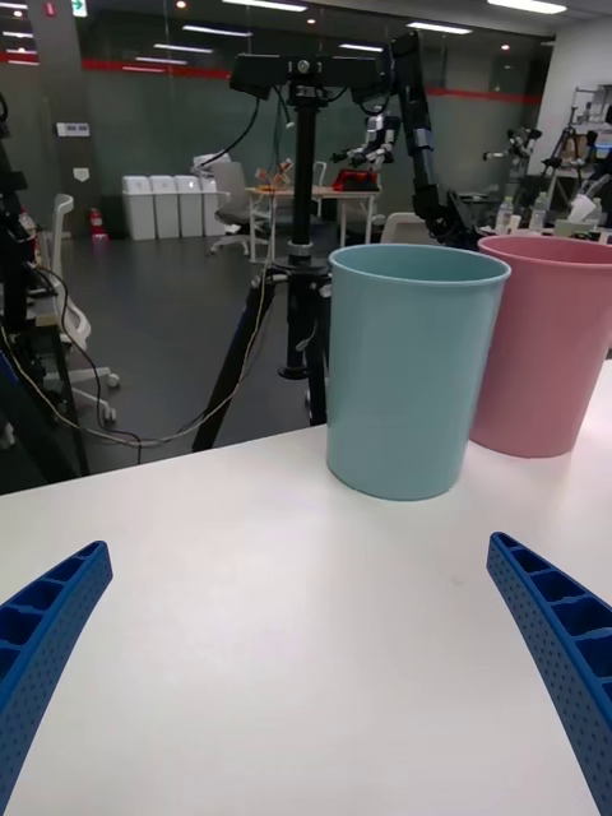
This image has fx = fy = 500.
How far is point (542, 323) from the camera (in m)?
0.497
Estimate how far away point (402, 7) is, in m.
6.204
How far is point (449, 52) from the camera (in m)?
6.704
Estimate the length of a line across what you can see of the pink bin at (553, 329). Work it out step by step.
Real size ≈ 26.5 cm
Edges: (537, 457), (548, 238)
Apparent size = sqrt((548 - 537)^2 + (457 - 238)^2) = 219 px
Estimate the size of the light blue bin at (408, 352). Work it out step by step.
Real size ≈ 26.3 cm
Edges: (415, 499), (420, 247)
Apparent size = sqrt((420 - 415)^2 + (499 - 247)^2) = 252 px
